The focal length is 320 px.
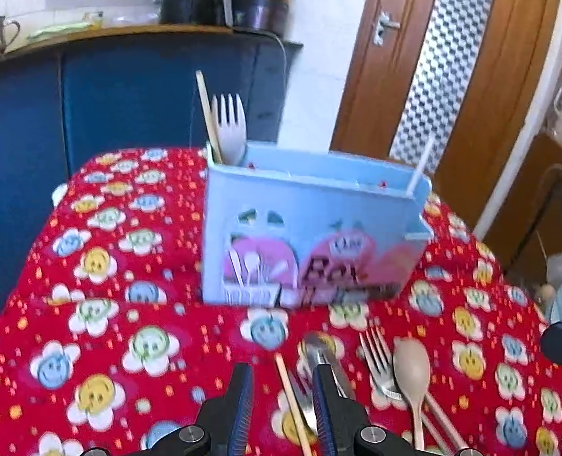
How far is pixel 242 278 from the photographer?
0.23 m

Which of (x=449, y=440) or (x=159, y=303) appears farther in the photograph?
(x=159, y=303)

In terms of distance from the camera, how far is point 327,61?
145.9 cm

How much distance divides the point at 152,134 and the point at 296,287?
0.79 metres

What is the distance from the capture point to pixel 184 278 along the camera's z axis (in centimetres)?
28.3

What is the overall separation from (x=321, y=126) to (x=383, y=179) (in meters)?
1.44

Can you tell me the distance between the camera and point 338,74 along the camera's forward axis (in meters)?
1.47

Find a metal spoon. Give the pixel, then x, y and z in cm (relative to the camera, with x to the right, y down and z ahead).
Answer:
[319, 355], at (2.8, 9.0, 21.6)

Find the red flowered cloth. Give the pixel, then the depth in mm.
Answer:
(94, 350), 187 mm

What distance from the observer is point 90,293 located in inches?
9.28

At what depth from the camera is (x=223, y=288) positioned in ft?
0.78

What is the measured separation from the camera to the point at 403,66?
1.31m

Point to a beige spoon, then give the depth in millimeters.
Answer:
(414, 376), 200 millimeters

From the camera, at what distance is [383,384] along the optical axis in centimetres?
20.3

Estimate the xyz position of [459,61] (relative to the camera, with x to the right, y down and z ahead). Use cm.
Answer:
(80.2, -82.0, 119.6)

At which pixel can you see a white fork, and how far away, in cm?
(229, 125), 23.0 cm

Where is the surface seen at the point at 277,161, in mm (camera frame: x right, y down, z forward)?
(-3, -53, 255)

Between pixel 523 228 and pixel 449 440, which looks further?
pixel 523 228

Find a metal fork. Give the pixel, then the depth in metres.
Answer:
(380, 355), 0.222 metres

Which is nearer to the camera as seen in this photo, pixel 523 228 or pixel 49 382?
pixel 49 382

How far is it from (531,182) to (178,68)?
4.591ft

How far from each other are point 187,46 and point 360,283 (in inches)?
34.47

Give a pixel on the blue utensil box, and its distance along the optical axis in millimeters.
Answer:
(309,224), 218 millimeters
